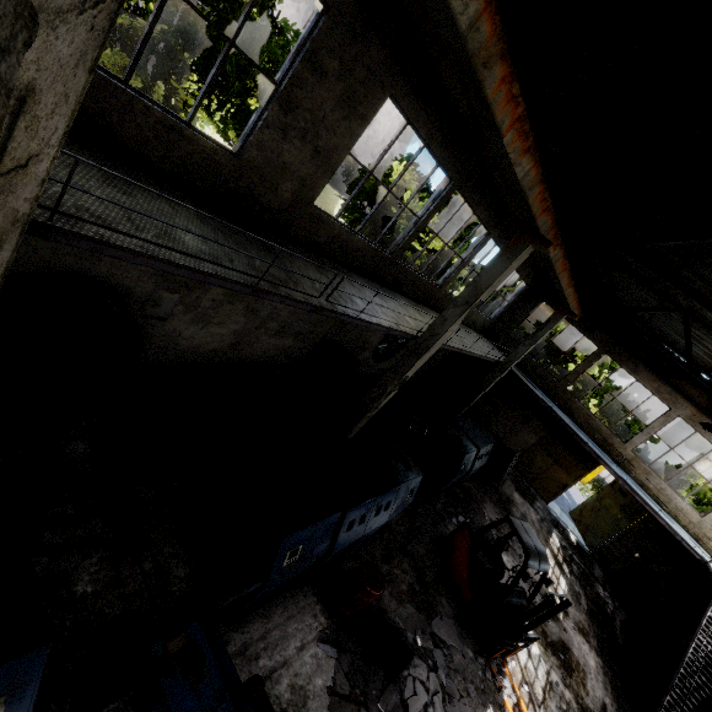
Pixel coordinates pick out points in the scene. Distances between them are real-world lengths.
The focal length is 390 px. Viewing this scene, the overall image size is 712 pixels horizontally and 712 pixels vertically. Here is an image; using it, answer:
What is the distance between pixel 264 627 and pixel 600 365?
1695 inches

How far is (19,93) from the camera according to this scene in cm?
254

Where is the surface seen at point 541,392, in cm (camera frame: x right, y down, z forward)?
(990, 191, 2067)

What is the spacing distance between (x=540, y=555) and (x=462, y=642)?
2.78 metres

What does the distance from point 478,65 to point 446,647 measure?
1056 cm

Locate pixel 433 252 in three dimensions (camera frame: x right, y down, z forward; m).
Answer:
(4.36, -5.81, 21.90)

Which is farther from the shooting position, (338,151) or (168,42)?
(168,42)

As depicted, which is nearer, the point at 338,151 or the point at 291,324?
the point at 338,151

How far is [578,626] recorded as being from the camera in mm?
13110

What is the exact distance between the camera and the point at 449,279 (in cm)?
1496

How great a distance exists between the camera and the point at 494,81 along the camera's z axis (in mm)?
4782

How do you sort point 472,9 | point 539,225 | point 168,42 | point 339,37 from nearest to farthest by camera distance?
point 472,9, point 339,37, point 539,225, point 168,42

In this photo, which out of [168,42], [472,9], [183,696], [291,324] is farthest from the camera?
[168,42]

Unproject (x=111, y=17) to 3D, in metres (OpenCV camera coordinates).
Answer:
(-1.54, -2.13, 2.53)

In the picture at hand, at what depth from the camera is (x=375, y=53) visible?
686 cm

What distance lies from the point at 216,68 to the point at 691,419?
2203 centimetres

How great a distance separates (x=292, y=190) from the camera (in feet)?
26.1

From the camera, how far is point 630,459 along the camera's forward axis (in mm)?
18570

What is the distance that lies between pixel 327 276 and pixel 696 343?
1478 cm

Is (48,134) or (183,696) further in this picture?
(183,696)

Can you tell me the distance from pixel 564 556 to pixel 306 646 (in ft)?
48.6

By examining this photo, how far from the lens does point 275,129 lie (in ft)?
22.4

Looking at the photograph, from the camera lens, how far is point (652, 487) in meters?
18.0
